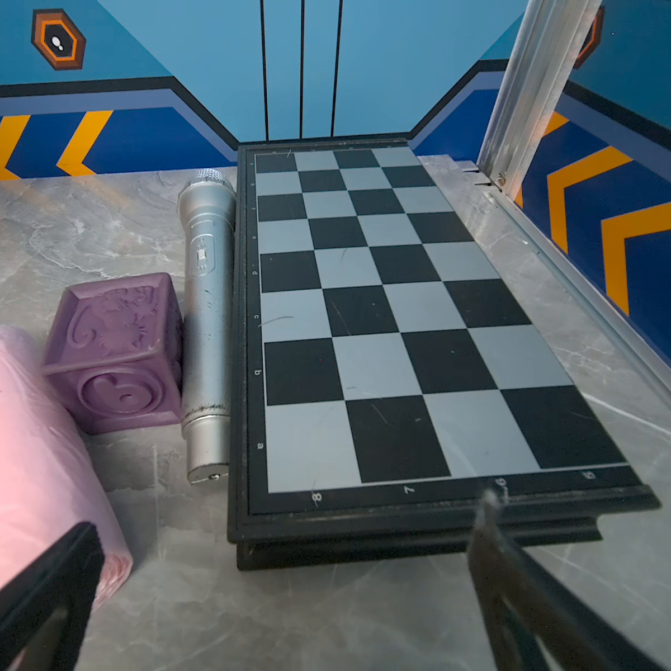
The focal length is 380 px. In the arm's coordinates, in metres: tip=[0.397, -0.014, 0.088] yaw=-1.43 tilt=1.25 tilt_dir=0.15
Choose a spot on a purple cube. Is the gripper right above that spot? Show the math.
Purple cube: at (119, 354)
Going straight down, the gripper lands at: (288, 613)
Gap right in the image: about -0.076 m
Gap up in the image: about 0.082 m
Image right, in the arm's axes = (cos(yaw), sin(yaw)) = (cos(-1.43), sin(-1.43)) = (0.140, -0.990)
Image up, in the arm's axes = (-sin(yaw), cos(yaw)) = (0.990, 0.140)
Move = gap right * image right + gap up * image up = -0.076 * (0.140, -0.990) + 0.082 * (0.990, 0.140) = (0.071, 0.087) m
Target = tip + move = (0.397, -0.014) + (0.071, 0.087) = (0.468, 0.073) m
Distance to move = sqrt(0.071^2 + 0.087^2) = 0.112 m
Lined up (within 0.02 m)? 0.112 >= 0.02, so no
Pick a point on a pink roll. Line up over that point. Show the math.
Pink roll: at (12, 441)
Going straight down, the gripper lands at: (288, 613)
Gap right in the image: about -0.110 m
Gap up in the image: about 0.045 m
Image right, in the arm's axes = (cos(yaw), sin(yaw)) = (cos(-1.43), sin(-1.43)) = (0.140, -0.990)
Image up, in the arm's axes = (-sin(yaw), cos(yaw)) = (0.990, 0.140)
Move = gap right * image right + gap up * image up = -0.110 * (0.140, -0.990) + 0.045 * (0.990, 0.140) = (0.029, 0.115) m
Target = tip + move = (0.397, -0.014) + (0.029, 0.115) = (0.426, 0.101) m
Distance to move = sqrt(0.029^2 + 0.115^2) = 0.119 m
Lined up before the move (within 0.02 m)? 0.119 >= 0.02, so no
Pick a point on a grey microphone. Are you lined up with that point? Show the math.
Grey microphone: at (206, 313)
Going straight down, the gripper lands at: (288, 613)
Gap right in the image: about -0.047 m
Gap up in the image: about 0.127 m
Image right, in the arm's axes = (cos(yaw), sin(yaw)) = (cos(-1.43), sin(-1.43)) = (0.140, -0.990)
Image up, in the arm's axes = (-sin(yaw), cos(yaw)) = (0.990, 0.140)
Move = gap right * image right + gap up * image up = -0.047 * (0.140, -0.990) + 0.127 * (0.990, 0.140) = (0.119, 0.064) m
Target = tip + move = (0.397, -0.014) + (0.119, 0.064) = (0.516, 0.050) m
Distance to move = sqrt(0.119^2 + 0.064^2) = 0.135 m
Lined up (within 0.02 m)? 0.135 >= 0.02, so no
